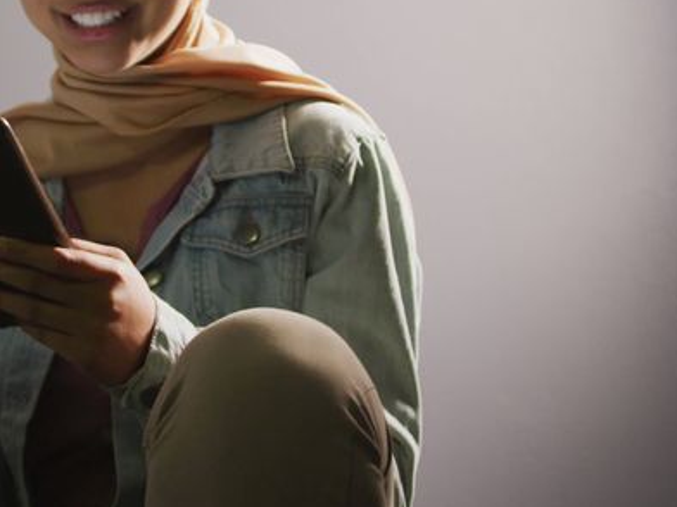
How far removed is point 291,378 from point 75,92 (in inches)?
22.9

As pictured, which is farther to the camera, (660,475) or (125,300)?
(660,475)

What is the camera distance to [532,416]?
2569 mm

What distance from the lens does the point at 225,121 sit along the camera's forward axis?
44.6 inches

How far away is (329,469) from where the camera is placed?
688mm

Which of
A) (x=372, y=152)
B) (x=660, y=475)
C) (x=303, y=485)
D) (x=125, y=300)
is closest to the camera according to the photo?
(x=303, y=485)

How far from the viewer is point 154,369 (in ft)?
2.91

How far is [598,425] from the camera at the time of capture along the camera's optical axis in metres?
2.55

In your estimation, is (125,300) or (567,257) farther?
(567,257)

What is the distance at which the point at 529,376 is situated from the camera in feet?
8.46

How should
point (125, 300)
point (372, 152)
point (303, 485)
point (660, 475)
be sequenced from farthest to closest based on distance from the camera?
point (660, 475), point (372, 152), point (125, 300), point (303, 485)

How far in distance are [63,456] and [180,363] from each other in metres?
0.36

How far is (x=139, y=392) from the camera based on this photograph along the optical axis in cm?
89

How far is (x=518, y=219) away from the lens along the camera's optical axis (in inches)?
103

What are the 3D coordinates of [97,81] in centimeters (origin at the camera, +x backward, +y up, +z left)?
(-118, 15, 21)

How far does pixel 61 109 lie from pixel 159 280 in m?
0.22

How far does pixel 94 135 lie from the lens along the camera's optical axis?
116 cm

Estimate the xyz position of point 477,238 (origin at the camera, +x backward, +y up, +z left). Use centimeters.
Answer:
(-261, 3, -25)

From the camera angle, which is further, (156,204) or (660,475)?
(660,475)

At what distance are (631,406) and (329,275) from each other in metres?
1.63

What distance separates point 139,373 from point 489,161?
1796 mm

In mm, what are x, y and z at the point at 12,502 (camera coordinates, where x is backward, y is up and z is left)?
(-1056, -189, 247)

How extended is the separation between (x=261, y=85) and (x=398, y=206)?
16 centimetres
